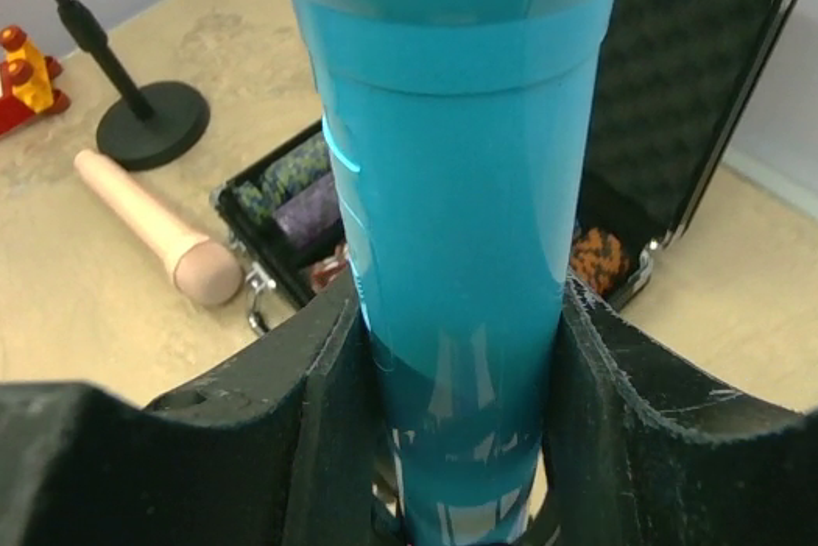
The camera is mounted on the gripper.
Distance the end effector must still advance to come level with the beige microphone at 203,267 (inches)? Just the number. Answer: 8.8
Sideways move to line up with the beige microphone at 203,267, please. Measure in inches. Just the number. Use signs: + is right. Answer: -7.8
